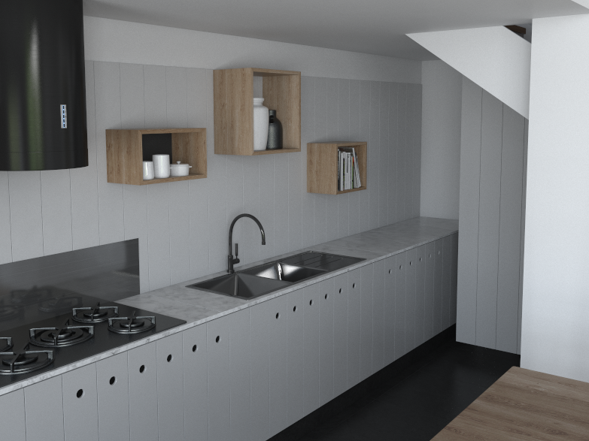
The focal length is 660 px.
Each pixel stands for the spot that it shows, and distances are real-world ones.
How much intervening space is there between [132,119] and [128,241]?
0.62 metres

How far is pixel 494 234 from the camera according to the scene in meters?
4.80

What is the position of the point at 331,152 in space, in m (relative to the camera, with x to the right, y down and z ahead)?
(0.25, -0.46, 4.46)

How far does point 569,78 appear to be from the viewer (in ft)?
10.6

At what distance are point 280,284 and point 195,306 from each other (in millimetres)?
630

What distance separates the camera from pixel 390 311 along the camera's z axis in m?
4.56

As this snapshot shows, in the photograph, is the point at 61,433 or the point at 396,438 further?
the point at 396,438

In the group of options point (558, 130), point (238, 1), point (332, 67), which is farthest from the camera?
point (332, 67)

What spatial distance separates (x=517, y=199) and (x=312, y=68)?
5.59 ft

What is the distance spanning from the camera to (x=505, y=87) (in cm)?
357

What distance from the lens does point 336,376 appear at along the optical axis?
407 cm

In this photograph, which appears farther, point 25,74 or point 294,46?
point 294,46

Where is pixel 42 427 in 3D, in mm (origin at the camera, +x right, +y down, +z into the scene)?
(-913, 750, 2449)

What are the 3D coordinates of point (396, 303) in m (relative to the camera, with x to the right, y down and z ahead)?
(0.71, 0.57, 4.62)

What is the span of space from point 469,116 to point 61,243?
9.92 feet

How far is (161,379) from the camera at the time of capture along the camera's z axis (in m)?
2.90

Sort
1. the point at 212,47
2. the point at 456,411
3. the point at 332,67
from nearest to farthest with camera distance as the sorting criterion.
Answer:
the point at 212,47 → the point at 456,411 → the point at 332,67

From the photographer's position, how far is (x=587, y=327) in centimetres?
333

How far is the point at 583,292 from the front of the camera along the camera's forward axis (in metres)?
3.32

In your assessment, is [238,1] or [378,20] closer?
[238,1]

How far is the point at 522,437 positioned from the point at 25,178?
2.22m

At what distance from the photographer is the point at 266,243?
432 cm

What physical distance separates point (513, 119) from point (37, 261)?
3243mm
